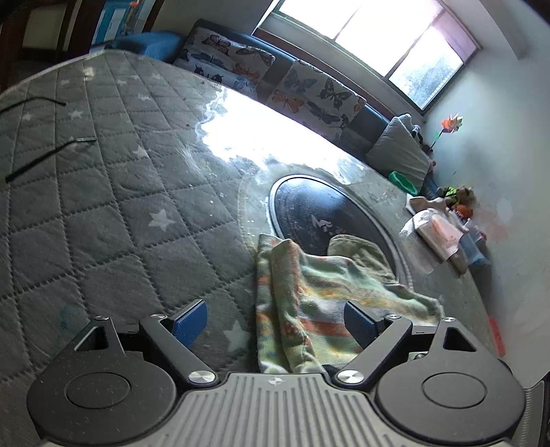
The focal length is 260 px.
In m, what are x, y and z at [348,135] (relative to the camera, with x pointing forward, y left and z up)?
(1.879, -0.579, 0.858)

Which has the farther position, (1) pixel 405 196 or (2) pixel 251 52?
(2) pixel 251 52

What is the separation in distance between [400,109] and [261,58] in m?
1.82

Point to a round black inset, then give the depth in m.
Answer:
(320, 213), 0.368 m

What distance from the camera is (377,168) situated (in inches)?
75.43

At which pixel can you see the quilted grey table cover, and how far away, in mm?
[120,213], 194 mm

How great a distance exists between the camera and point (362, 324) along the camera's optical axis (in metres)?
0.12

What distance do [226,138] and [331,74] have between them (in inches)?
82.25

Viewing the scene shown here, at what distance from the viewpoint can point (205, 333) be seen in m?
0.17

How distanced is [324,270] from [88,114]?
14.00 inches

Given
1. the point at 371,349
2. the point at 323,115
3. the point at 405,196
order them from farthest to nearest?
the point at 323,115
the point at 405,196
the point at 371,349

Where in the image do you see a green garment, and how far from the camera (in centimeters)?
(309, 285), 23.1 centimeters

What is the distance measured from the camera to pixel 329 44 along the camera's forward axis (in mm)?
1940

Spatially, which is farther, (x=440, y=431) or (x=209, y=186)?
(x=209, y=186)

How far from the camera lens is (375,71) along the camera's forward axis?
220.0 cm

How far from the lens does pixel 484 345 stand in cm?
43.5

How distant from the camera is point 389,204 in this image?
1.835 feet

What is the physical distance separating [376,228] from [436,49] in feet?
10.35

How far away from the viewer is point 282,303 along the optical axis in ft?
0.65

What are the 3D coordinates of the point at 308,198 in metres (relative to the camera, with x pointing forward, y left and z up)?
(0.376, -0.047, 0.065)
